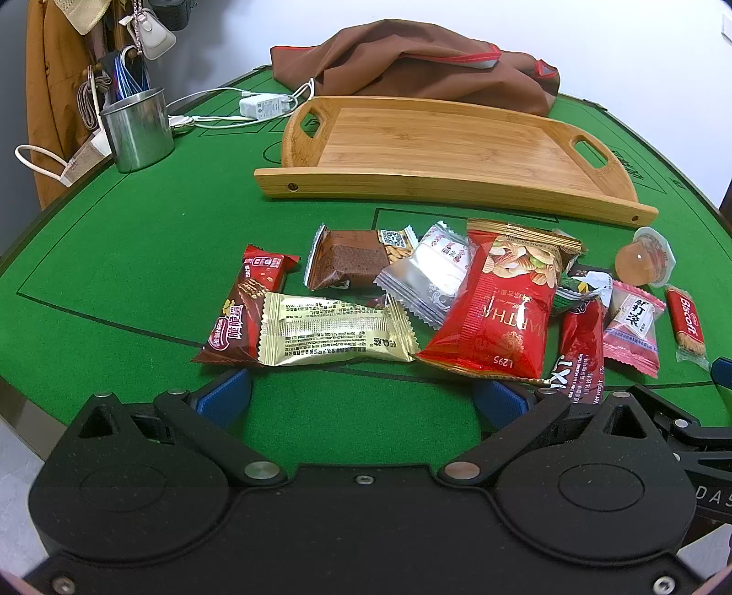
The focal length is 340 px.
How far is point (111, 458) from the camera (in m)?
0.051
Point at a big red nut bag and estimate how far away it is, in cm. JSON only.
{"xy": [492, 333], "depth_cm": 13.2}
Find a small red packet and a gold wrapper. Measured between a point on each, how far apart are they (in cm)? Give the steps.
Small red packet: pixel (232, 342), depth ~ 15.6 cm
Gold wrapper: pixel (301, 329), depth ~ 16.4 cm
Difference in the image plane ~ 3.4 cm
Depth difference = 16.4 - 15.6 = 0.8 cm
Straight-line distance = sqrt(difference in the image plane**2 + depth difference**2) = sqrt(3.4**2 + 0.8**2) = 3.5 cm
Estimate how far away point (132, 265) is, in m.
0.219
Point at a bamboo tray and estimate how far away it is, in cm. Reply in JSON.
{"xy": [372, 147], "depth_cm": 32.8}
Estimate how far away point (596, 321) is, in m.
0.156
